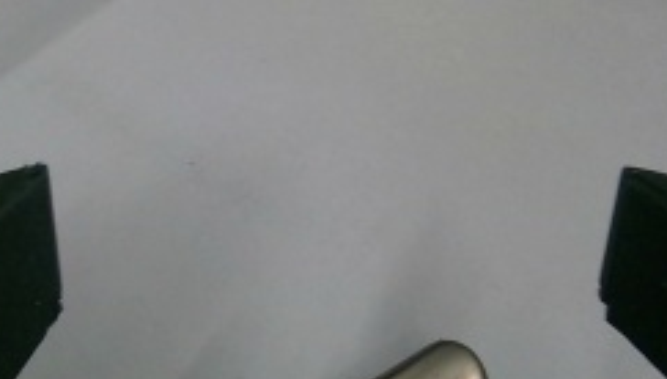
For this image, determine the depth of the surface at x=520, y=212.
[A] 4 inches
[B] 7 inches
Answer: B
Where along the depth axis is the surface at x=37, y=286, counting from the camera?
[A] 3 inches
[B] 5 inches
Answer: A
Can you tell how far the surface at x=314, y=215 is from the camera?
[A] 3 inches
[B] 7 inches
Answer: B
